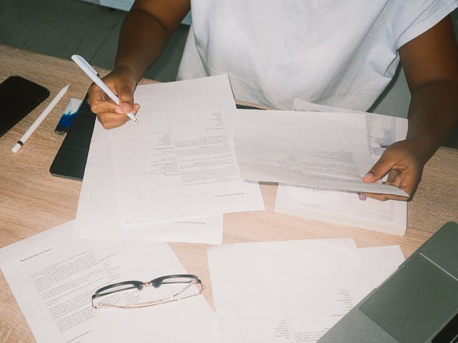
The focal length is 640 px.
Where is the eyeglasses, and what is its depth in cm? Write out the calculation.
Pixel: (150, 296)
Edge pixels: (91, 300), (201, 283)
Size in pixels = √((201 − 91)² + (300 − 283)²) = 111 px
Real size ≈ 12.8 cm
Distance from the camera = focal length × real size / size in pixels = 640 × 12.8 / 111 = 73.8 cm
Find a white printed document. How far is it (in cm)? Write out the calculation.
Pixel: (307, 150)
Edge pixels: (235, 136), (406, 193)
Size in pixels = √((406 − 235)² + (193 − 136)²) = 180 px
Real size ≈ 23.6 cm
Distance from the camera = focal length × real size / size in pixels = 640 × 23.6 / 180 = 83.9 cm
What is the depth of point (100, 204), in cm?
80.9
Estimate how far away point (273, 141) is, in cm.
84.6
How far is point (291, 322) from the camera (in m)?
0.725
